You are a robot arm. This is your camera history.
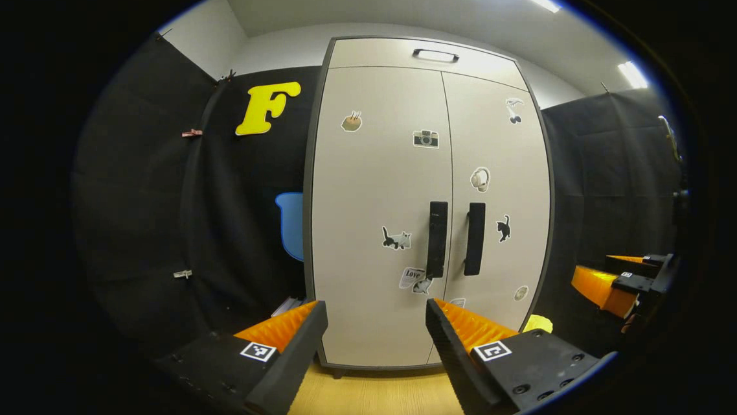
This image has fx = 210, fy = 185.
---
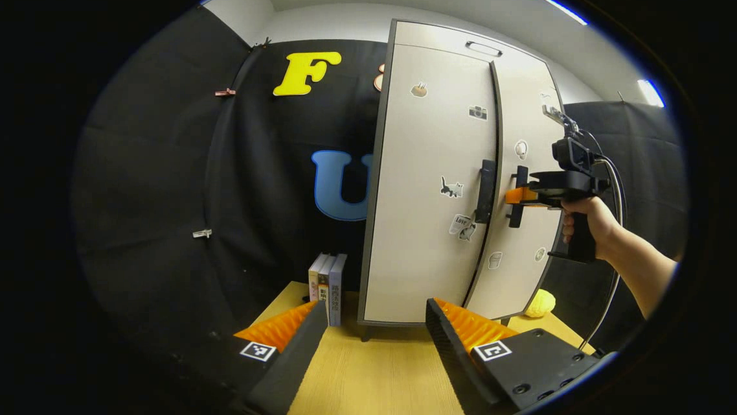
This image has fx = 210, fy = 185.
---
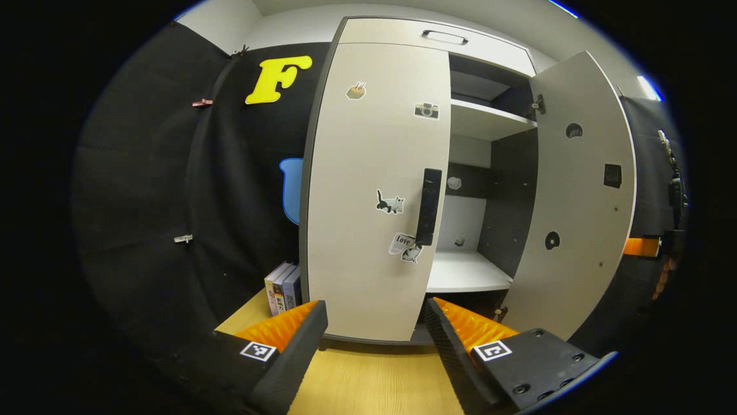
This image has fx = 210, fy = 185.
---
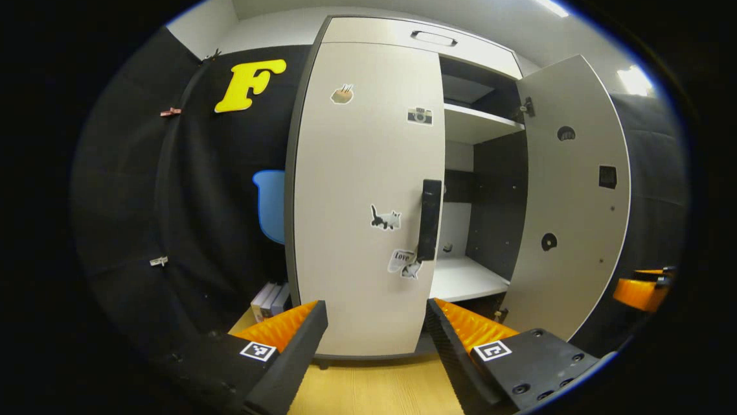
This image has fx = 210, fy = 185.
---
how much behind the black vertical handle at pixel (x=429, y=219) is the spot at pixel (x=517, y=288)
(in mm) 59
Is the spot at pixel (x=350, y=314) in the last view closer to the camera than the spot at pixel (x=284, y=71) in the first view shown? Yes.
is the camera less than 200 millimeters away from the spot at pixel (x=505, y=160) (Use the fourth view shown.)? No.
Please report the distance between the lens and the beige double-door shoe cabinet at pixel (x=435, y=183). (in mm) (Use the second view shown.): 402
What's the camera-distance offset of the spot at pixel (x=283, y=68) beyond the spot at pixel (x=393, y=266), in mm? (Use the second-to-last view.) 282
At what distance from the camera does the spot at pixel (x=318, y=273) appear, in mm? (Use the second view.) 553
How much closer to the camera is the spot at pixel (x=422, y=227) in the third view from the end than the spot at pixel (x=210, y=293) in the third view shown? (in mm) 362
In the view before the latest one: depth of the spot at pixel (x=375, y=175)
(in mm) 363
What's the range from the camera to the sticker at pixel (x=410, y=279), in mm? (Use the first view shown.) 349
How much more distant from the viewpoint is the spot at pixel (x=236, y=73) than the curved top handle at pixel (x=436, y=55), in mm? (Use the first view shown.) 399
